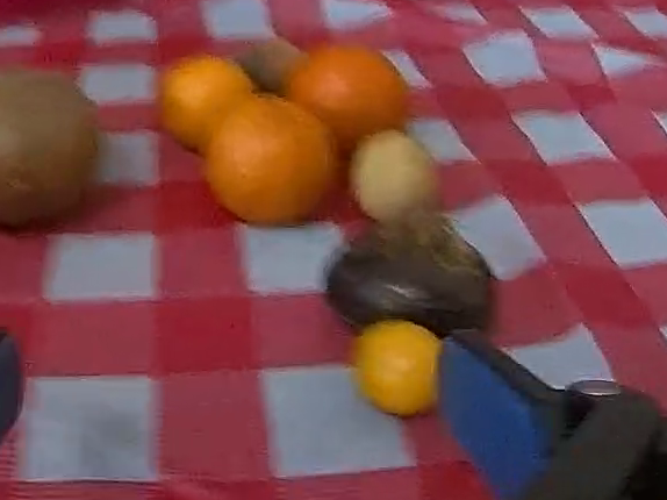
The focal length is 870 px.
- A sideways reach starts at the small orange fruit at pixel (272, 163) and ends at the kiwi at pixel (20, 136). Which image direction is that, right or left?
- left
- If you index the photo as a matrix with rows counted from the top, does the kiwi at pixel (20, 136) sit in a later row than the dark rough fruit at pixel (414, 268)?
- no
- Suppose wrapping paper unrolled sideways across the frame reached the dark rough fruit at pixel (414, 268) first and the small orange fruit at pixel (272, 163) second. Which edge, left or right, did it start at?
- right
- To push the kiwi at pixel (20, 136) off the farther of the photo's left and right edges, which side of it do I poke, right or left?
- left
